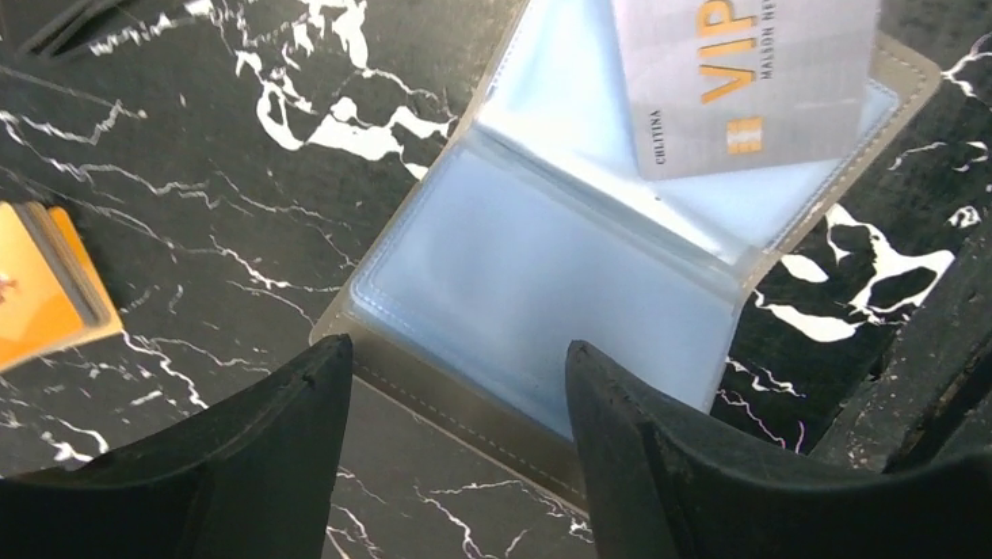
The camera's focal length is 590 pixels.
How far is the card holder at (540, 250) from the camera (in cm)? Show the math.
Actual size: about 10.1 cm
Edges: (472, 110), (751, 288)
Size in pixels = sqrt((751 - 472)^2 + (288 - 110)^2) = 331 px
Depth = focal length * actual size / size in pixels = 590 * 10.1 / 331 = 18.0 cm
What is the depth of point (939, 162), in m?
0.16
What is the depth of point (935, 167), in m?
0.16
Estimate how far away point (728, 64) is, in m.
0.14
